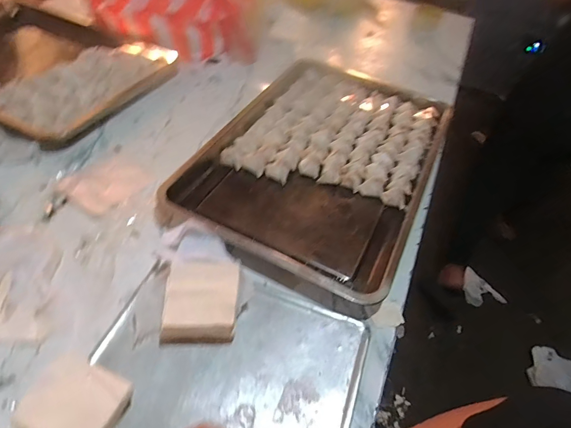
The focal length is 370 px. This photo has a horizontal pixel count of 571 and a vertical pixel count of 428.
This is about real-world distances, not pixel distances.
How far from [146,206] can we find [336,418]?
43.6cm

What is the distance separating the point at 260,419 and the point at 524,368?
110.8 cm

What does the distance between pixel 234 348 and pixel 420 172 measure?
46.6 centimetres

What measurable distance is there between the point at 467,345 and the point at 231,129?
3.478 ft

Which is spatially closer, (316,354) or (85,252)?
(316,354)

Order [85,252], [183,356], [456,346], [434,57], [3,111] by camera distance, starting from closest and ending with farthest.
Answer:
1. [183,356]
2. [85,252]
3. [3,111]
4. [434,57]
5. [456,346]

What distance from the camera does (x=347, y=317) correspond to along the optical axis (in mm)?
525

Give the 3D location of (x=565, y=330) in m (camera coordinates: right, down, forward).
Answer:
(0.945, 0.395, 1.242)

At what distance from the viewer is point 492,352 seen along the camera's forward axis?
121.8cm

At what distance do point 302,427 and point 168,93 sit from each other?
2.410ft

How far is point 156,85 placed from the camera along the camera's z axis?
2.843ft

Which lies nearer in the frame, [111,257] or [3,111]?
[111,257]

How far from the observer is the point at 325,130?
30.70 inches

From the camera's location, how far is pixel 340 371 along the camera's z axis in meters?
0.48

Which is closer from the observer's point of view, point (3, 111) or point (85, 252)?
point (85, 252)

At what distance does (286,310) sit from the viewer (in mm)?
525

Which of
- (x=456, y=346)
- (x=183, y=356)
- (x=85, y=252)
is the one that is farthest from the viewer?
(x=456, y=346)

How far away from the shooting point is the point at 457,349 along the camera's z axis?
4.067ft

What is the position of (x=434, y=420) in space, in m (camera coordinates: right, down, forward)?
(0.135, 0.188, 0.334)

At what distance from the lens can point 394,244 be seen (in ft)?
1.87

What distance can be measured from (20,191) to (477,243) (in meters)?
1.35

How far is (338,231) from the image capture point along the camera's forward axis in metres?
0.65

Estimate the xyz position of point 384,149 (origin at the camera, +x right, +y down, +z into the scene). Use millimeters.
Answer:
(202, -131, 751)
